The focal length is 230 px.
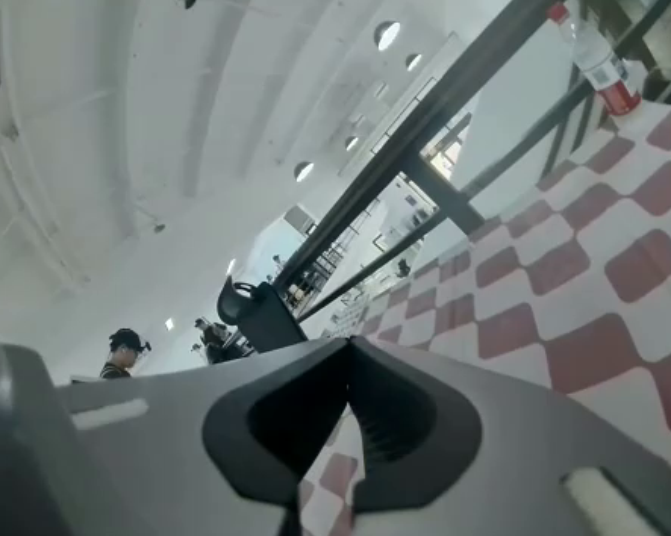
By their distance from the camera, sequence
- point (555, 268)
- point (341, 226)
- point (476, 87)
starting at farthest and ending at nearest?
point (341, 226) > point (476, 87) > point (555, 268)

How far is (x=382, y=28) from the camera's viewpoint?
227.2 centimetres

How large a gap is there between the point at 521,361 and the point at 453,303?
0.618 ft

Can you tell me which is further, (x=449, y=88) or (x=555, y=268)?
(x=449, y=88)

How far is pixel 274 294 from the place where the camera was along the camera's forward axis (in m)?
0.93

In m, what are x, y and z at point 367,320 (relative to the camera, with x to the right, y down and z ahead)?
(0.094, 0.159, 0.687)

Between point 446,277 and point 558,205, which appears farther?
point 446,277

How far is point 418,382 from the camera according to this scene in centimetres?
7.2

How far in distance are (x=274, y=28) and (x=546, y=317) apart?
14.218 ft

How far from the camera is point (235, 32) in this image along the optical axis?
2.02 metres

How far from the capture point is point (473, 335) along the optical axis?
0.31 meters

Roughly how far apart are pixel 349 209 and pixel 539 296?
1.779 ft

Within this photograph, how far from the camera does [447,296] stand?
42.8cm

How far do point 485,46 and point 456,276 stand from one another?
1.615 feet

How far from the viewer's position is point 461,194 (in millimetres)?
520

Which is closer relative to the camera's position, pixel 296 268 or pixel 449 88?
pixel 449 88

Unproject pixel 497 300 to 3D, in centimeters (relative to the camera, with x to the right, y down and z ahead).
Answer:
(24.5, 5.7, 30.5)

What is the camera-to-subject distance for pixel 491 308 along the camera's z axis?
30.8cm

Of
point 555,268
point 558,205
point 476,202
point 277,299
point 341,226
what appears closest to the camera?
point 555,268

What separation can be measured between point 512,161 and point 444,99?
0.22 m

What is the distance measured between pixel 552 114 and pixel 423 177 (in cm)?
35.4

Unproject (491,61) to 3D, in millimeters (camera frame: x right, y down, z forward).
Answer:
(318, -412, 290)

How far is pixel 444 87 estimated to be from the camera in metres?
0.37
